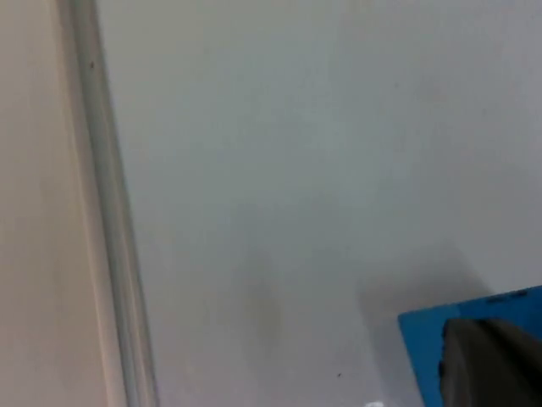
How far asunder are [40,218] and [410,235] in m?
0.16

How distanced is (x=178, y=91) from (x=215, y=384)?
131 millimetres

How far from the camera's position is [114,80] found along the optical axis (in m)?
0.24

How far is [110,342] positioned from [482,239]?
169 mm

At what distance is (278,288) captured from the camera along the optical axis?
219 millimetres

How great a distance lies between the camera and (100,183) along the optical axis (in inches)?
8.73

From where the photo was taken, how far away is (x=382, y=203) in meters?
0.24

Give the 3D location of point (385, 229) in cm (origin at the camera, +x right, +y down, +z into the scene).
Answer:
(5.1, 0.8, 23.6)

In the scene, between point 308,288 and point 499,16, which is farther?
point 499,16

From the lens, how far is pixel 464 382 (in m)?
0.10

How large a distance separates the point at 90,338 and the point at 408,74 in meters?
0.20

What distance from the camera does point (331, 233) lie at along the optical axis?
231 mm

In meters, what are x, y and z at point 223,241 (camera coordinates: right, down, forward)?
(-0.021, 0.012, 0.222)

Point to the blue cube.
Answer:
[433, 342]

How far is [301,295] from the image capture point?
220 mm

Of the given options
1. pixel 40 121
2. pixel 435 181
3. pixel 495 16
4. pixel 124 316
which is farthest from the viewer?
pixel 495 16

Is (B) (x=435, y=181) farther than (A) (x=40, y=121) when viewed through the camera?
Yes

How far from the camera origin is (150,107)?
0.24 m
